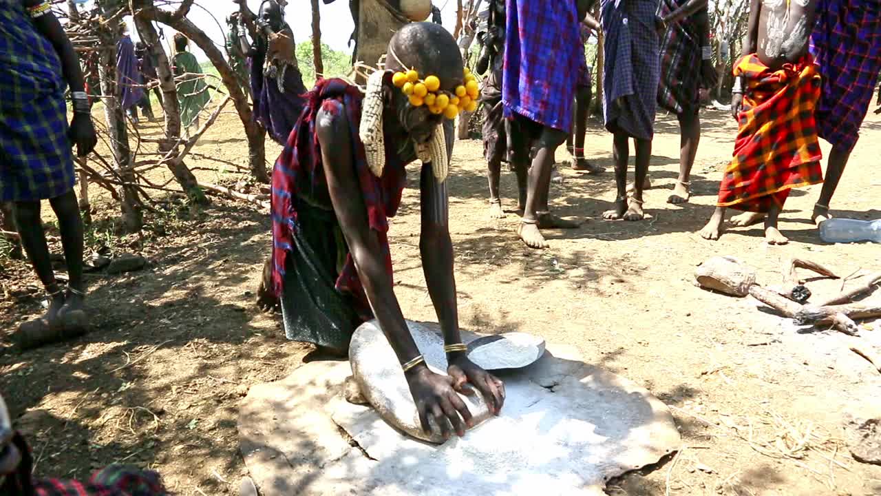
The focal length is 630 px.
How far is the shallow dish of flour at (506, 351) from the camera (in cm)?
218.2
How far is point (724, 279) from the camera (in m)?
2.918
